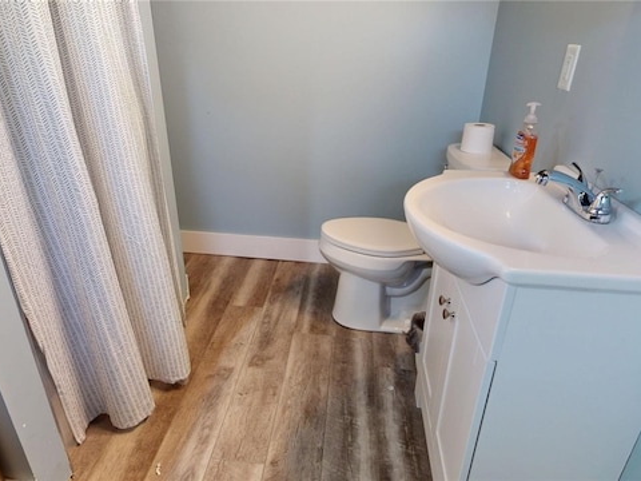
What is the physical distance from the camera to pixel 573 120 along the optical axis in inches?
50.3

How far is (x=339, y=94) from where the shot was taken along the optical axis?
2124mm

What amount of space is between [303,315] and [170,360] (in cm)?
71

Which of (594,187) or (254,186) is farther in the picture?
(254,186)

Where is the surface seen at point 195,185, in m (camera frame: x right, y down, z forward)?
(-0.69, -0.31, 2.40)

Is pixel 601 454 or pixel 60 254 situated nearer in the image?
pixel 601 454

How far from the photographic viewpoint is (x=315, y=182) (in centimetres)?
232

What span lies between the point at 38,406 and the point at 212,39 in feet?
5.58

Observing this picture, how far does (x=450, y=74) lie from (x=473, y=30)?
7.6 inches

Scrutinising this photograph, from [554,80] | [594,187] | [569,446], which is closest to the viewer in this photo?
[569,446]

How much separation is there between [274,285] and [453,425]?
136 centimetres

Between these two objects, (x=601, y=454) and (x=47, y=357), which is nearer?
(x=601, y=454)

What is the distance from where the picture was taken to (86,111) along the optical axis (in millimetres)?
1141

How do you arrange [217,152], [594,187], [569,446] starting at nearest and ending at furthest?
[569,446]
[594,187]
[217,152]

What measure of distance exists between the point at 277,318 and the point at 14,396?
113 centimetres

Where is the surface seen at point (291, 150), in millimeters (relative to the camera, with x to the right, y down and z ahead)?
(-150, -464, 2261)

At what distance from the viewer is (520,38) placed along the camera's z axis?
167 cm

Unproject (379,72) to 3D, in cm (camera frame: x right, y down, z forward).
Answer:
(27, -78, 206)

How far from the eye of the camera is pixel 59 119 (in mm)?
1019

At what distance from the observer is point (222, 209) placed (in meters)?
2.45

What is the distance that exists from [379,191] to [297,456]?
138cm

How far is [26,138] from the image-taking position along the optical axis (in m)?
1.02

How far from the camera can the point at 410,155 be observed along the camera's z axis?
7.28ft
